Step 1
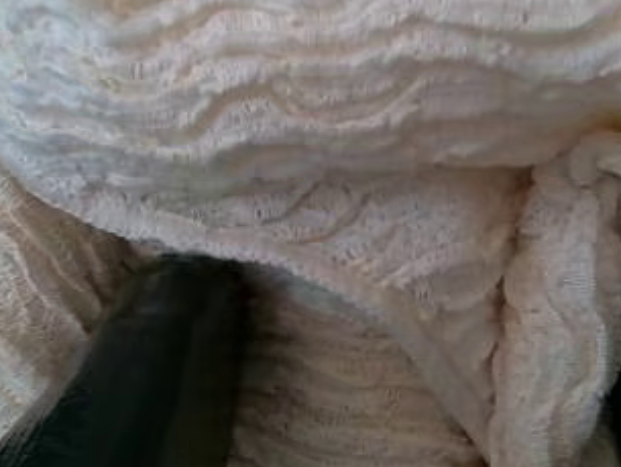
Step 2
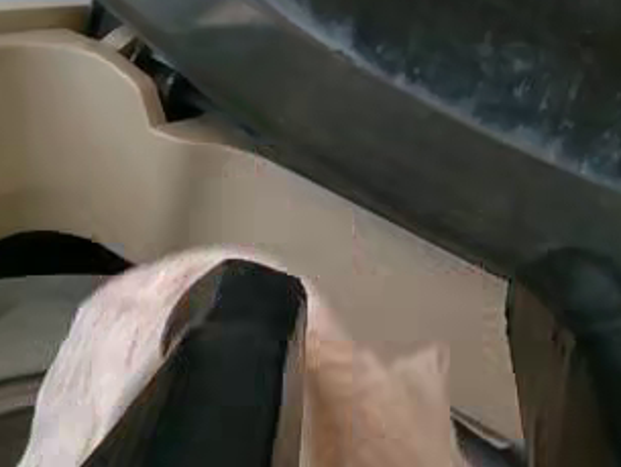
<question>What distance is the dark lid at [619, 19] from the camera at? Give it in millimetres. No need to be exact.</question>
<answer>302 millimetres</answer>
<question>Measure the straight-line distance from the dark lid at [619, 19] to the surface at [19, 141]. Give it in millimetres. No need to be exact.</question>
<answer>256 millimetres</answer>
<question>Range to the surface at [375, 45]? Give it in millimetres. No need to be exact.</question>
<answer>340 millimetres</answer>
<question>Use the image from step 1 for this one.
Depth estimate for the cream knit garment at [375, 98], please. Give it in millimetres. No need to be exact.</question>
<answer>65 millimetres</answer>
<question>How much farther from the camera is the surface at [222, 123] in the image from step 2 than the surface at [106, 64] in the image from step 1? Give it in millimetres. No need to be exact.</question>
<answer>306 millimetres</answer>
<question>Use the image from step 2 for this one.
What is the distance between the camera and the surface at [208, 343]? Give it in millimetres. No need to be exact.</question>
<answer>73 millimetres</answer>
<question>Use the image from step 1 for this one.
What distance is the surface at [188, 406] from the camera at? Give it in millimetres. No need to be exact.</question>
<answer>70 millimetres</answer>
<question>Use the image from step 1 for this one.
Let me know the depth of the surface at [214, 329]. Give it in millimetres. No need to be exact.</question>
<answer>78 millimetres</answer>
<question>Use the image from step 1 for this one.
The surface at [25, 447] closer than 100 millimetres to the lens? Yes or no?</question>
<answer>yes</answer>
